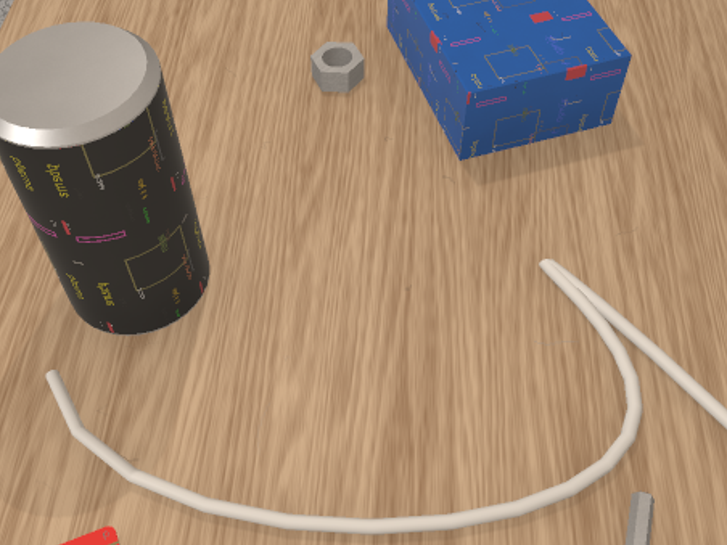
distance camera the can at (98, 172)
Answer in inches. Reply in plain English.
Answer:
The camera is separated from the can at (98, 172) by 11 inches.
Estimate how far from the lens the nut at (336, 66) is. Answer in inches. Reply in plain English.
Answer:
Along the camera's viewing axis, the nut at (336, 66) is 19 inches out.
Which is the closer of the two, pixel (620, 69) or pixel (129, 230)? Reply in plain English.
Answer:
Looking at pixel (620, 69) and pixel (129, 230), what sits nearer the lens is pixel (129, 230).
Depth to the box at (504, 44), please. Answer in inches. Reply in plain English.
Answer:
The range from the camera to the box at (504, 44) is 17 inches.
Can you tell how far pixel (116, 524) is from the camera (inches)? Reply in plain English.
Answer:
The camera's distance to pixel (116, 524) comes out to 13 inches.
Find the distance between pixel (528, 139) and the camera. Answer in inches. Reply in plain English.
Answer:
Along the camera's viewing axis, pixel (528, 139) is 17 inches out.
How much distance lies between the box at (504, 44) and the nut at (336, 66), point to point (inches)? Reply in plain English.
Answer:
The nut at (336, 66) lies at a distance from the box at (504, 44) of about 4 inches.
